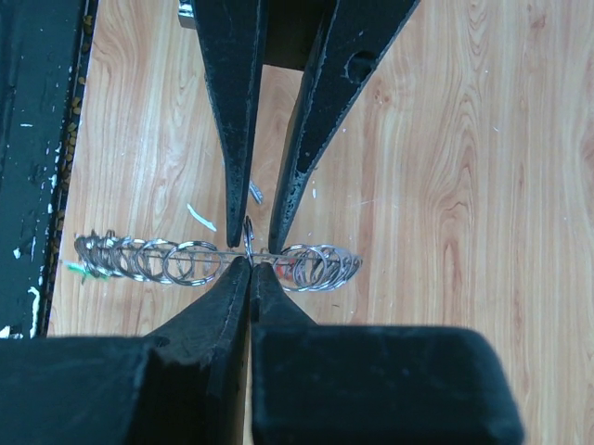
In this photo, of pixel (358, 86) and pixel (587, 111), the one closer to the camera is pixel (358, 86).
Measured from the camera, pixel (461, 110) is 430 mm away.
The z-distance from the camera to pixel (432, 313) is 399 mm.
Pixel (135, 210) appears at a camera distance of 328 mm.
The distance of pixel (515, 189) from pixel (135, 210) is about 386 mm.
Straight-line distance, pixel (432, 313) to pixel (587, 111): 306 mm.
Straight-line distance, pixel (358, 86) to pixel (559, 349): 446 mm.
